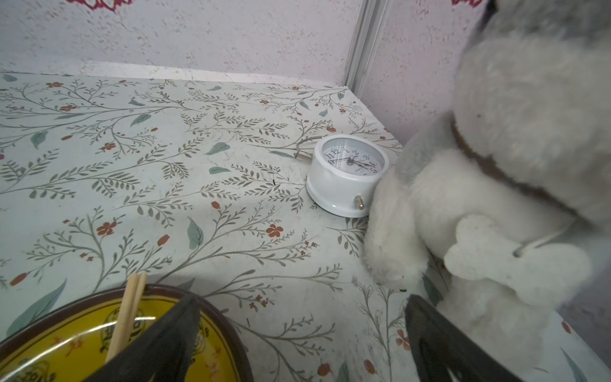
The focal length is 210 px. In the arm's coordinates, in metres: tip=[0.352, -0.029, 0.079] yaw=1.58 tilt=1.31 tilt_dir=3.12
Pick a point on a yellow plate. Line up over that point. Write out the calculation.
Yellow plate: at (66, 337)
Where the gripper would land: (291, 353)
Offset right in the picture ≈ -0.129 m
Offset up in the picture ≈ -0.002 m
Picture right, in the arm's axes = (cos(yaw), sin(yaw)) = (cos(1.58), sin(1.58)) = (-0.009, 1.000)
Picture up, in the arm's axes = (-sin(yaw), cos(yaw)) = (-1.000, -0.009)
Move = offset right × picture right + offset up × picture up = -0.129 × (-0.009, 1.000) + (-0.002) × (-1.000, -0.009) = (0.003, -0.129) m
New position = tip + move = (0.352, -0.029) + (0.003, -0.129) = (0.355, -0.158) m
Length of the move = √(0.003² + (-0.129)²) = 0.129 m
Lined up already (within 0.02 m)? 0.129 ≥ 0.02, so no
